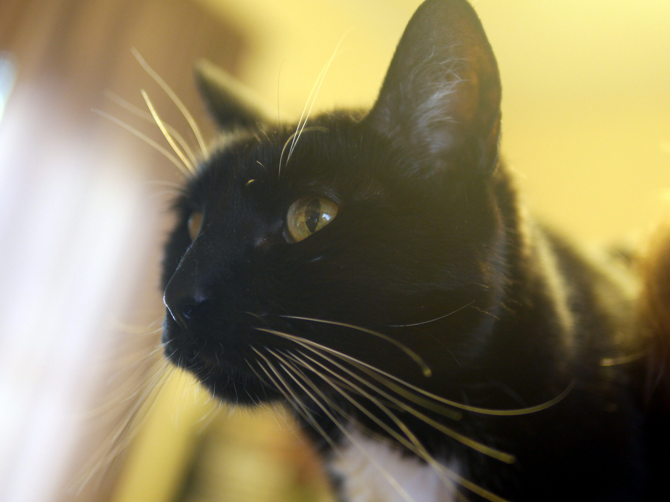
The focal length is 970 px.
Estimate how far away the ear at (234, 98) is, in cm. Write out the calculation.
Edges: (199, 60), (258, 128)
True size ~ 3.3 cm
Apparent size = sqrt((258 - 199)**2 + (128 - 60)**2) = 90 px
Distance = focal length * true size / apparent size = 970 * 3.3 / 90 = 35.6 cm
